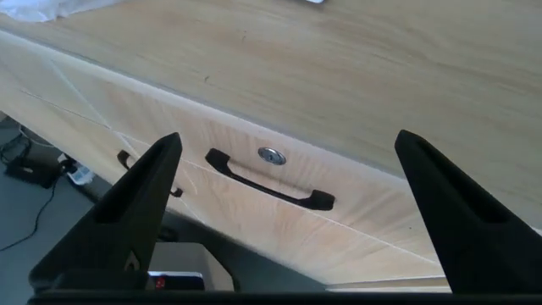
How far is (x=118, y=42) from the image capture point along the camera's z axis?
0.189 meters

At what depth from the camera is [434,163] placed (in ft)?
0.322

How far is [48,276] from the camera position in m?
0.060

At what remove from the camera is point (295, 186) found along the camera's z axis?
217mm

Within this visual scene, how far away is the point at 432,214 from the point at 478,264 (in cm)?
2.2

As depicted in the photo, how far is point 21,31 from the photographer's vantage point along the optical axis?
0.624 ft

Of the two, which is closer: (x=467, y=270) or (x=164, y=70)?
(x=467, y=270)

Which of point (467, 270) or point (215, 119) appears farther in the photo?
point (215, 119)

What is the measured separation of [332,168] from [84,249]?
13.6 cm

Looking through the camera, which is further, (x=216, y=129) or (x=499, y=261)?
(x=216, y=129)

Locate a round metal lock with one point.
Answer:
(271,155)

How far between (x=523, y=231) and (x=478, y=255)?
0.013 m

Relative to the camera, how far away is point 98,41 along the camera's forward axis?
18.9 centimetres

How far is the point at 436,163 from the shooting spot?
0.321 ft

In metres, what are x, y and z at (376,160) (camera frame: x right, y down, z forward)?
(0.061, 0.006, 0.160)

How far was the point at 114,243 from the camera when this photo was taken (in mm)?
69

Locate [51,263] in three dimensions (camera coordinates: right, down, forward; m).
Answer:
(-0.050, 0.026, 0.062)

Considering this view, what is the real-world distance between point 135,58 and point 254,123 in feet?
0.306
